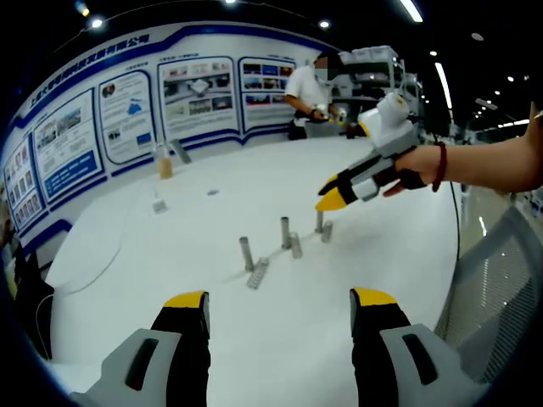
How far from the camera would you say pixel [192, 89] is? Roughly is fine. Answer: 1.60 m
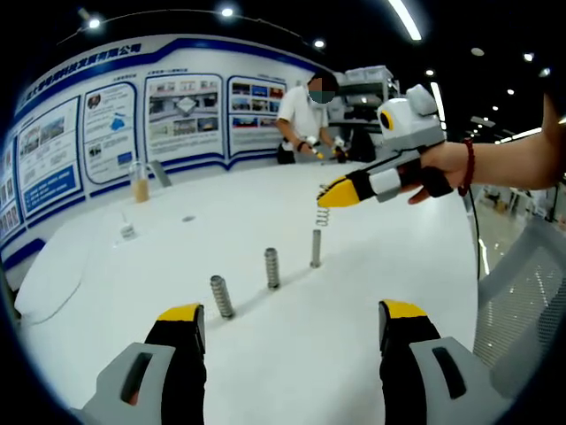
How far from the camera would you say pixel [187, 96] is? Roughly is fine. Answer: 1.57 m
